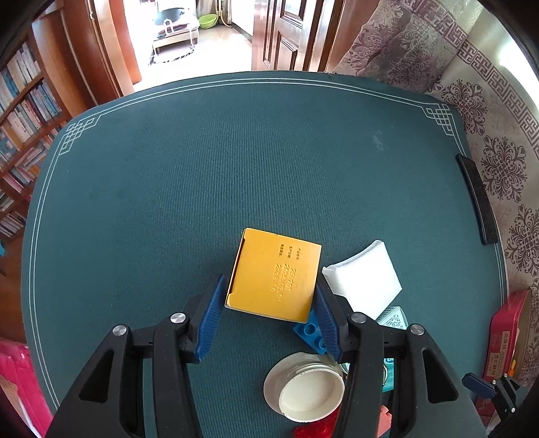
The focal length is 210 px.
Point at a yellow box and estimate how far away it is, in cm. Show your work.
Location: (273, 276)
Edge pixels: (233, 267), (314, 285)
Span in the image = √((314 − 233)² + (285 − 267)²) = 83 px
True span ≈ 4.4 cm
Depth = focal length × true span ÷ span in the image = 210 × 4.4 ÷ 83 = 11.1 cm
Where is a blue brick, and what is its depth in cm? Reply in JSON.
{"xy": [308, 332], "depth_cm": 12.3}
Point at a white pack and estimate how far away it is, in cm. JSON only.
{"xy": [364, 280], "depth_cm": 12.8}
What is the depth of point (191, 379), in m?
0.12
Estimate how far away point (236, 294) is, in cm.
9.8
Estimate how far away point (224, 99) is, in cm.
21.1
